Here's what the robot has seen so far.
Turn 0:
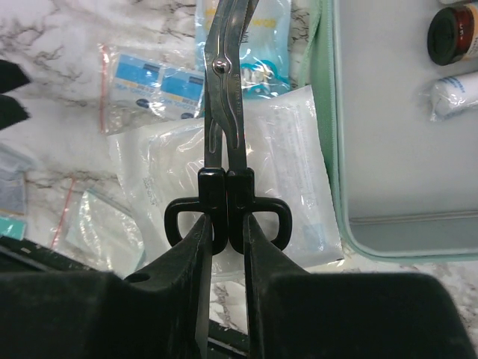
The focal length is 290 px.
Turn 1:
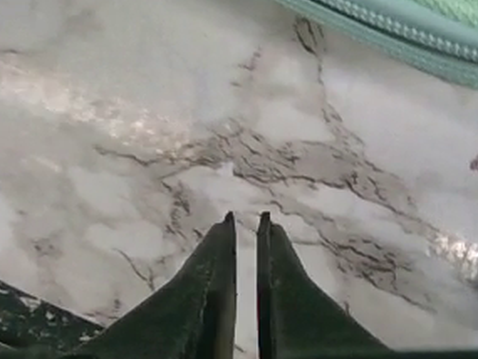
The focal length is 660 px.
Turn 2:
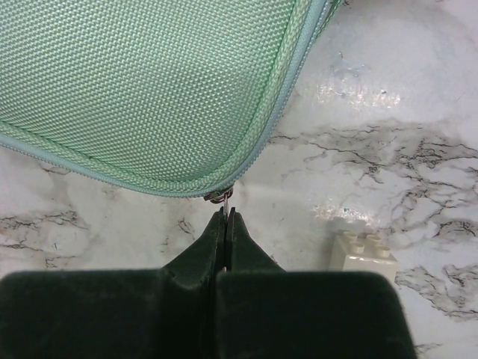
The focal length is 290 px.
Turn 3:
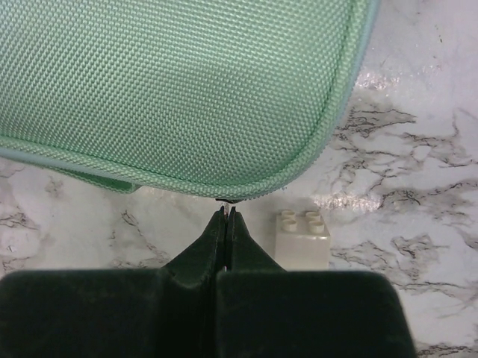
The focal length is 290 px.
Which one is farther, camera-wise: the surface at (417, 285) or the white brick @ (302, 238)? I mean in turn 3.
the surface at (417, 285)
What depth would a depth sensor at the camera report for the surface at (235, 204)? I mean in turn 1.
0.223 meters
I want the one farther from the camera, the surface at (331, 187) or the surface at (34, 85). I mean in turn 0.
the surface at (34, 85)
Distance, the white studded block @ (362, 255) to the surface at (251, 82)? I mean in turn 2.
0.132 meters
